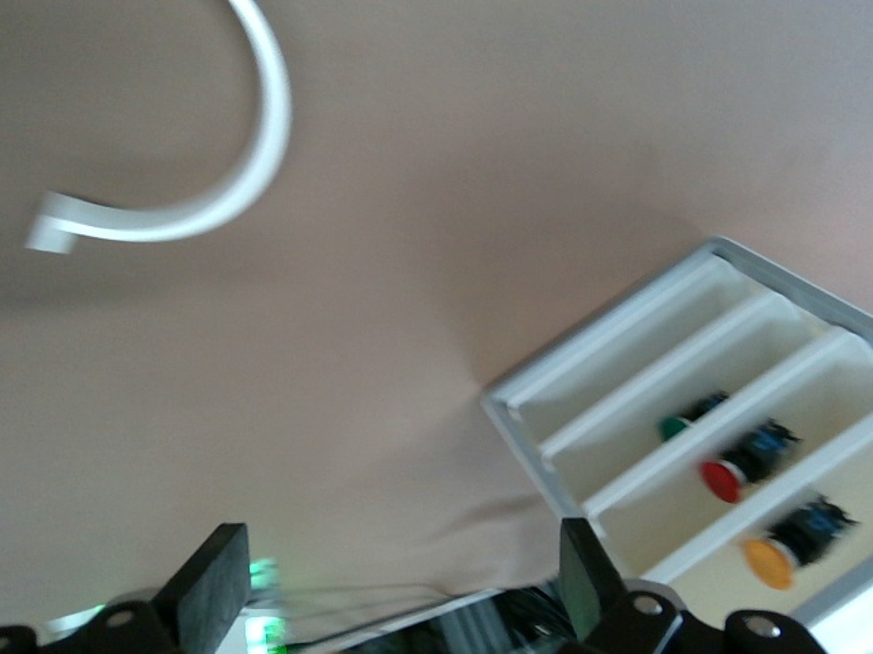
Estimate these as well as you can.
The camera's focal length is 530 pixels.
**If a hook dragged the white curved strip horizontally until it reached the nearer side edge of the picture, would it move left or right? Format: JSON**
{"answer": "left"}

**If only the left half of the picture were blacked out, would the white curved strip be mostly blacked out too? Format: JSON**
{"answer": "yes"}

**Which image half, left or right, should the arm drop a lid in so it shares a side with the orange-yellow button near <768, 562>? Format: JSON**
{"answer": "right"}

